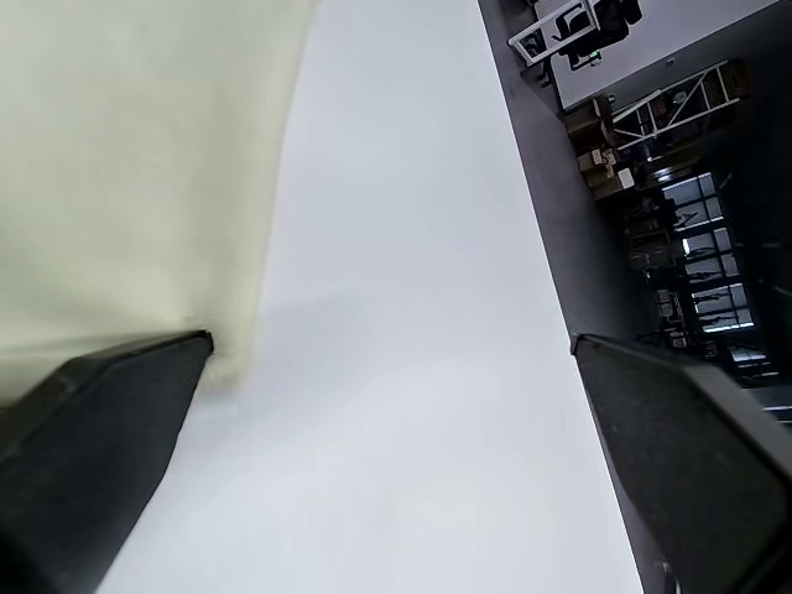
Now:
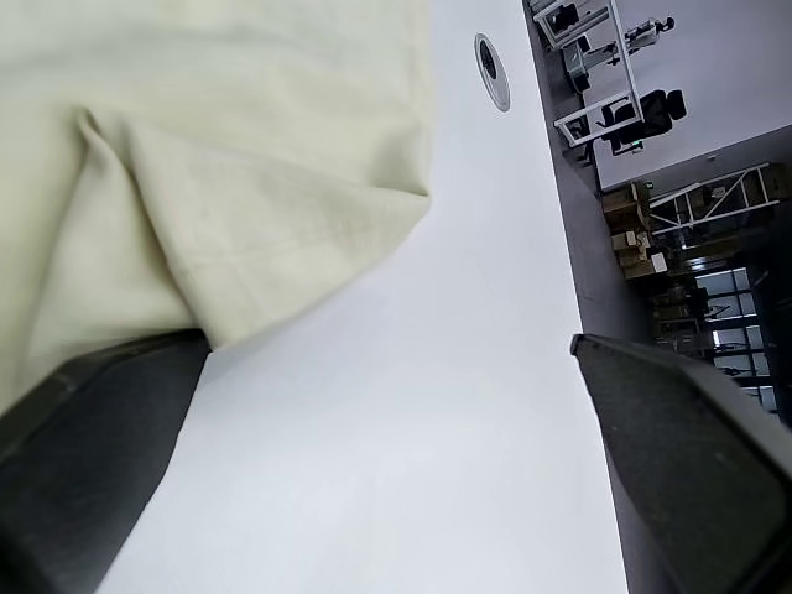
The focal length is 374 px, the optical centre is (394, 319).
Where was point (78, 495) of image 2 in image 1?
on the gripper
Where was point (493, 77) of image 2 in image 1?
out of view
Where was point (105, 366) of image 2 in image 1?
on the gripper
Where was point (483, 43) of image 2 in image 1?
out of view
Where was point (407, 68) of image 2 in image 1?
out of view
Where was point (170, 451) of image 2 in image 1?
on the gripper
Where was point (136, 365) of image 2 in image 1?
on the gripper
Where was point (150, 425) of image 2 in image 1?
on the gripper
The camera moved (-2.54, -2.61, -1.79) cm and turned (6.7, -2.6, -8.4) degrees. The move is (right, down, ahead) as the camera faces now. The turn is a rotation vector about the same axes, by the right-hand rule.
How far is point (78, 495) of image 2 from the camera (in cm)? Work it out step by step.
Match in image 1: it moves with the camera, so can't triangulate
Estimated depth ≈ 5.3 cm
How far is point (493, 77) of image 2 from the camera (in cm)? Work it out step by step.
Match in image 1: out of view, so can't triangulate
Estimated depth ≈ 31.7 cm
